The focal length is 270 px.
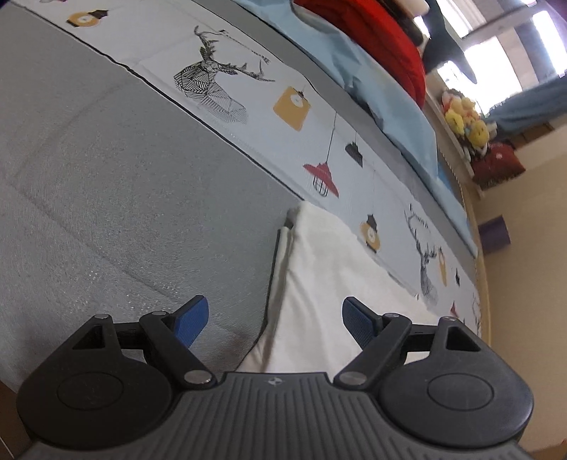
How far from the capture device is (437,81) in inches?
57.48

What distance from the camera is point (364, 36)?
0.55 m

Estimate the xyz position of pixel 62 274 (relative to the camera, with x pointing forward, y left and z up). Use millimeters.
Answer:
(150, 164, -28)

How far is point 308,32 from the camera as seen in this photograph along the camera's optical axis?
0.56 m

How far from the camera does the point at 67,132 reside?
176 mm

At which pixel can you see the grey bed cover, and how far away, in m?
[123, 184], 0.204 m

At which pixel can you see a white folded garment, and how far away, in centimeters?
(326, 283), 31.1 centimeters

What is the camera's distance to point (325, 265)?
316 millimetres

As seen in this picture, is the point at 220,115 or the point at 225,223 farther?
the point at 220,115

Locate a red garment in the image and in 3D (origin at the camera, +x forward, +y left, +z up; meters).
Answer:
[383,46], at (0.557, -0.300, 0.545)

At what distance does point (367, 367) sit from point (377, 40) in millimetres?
808

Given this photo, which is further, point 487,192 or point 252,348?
point 487,192

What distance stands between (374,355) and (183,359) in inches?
2.24

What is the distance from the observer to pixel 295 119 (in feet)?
1.33

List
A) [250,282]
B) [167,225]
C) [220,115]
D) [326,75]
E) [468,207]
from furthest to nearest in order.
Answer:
1. [468,207]
2. [326,75]
3. [220,115]
4. [250,282]
5. [167,225]

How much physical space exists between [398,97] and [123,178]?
75.1cm

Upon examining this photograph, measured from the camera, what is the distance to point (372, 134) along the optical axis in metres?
0.61

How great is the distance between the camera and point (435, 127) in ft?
3.76

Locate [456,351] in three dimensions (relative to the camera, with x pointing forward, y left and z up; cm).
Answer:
(6.3, -5.5, -3.5)

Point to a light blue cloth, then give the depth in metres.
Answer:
[390,99], 0.645 metres

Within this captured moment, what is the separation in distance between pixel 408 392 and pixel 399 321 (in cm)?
4.6
